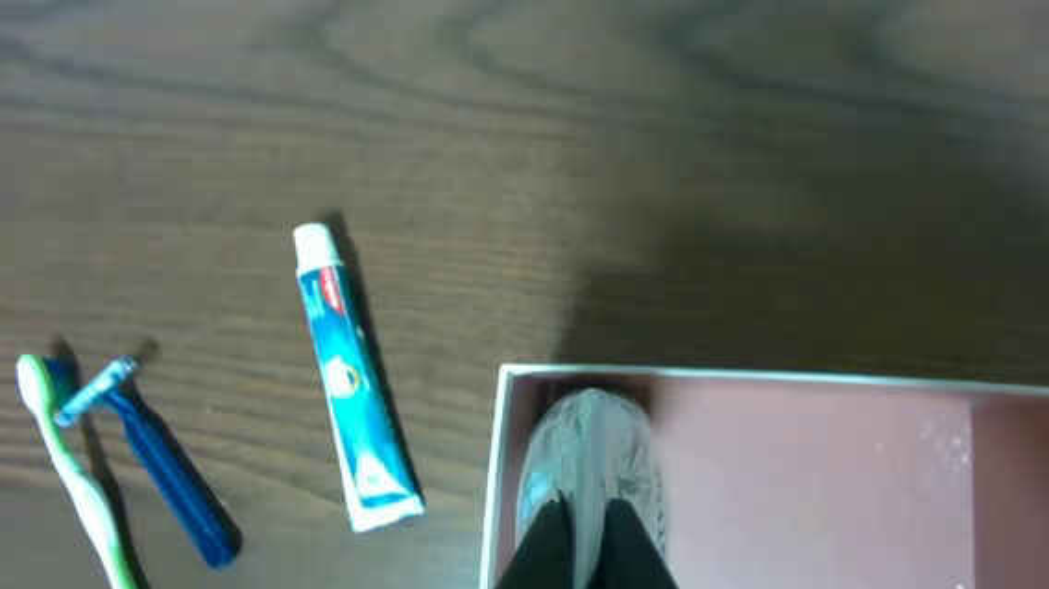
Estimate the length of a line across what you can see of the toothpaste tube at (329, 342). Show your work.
Real span ≈ 14.3 cm
Edges: (293, 234), (389, 521)
Span in pixels = √((389 − 293)² + (521 − 234)²) = 303 px
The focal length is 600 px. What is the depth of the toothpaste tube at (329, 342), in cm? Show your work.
Distance from the camera = focal length × real span ÷ span in pixels = 600 × 14.3 ÷ 303 = 28.3 cm
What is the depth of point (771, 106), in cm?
29.0
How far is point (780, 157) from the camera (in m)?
0.29
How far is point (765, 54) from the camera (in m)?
0.29
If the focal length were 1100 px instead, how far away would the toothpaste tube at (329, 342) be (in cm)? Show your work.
Distance from the camera = focal length × real span ÷ span in pixels = 1100 × 14.3 ÷ 303 = 51.9 cm
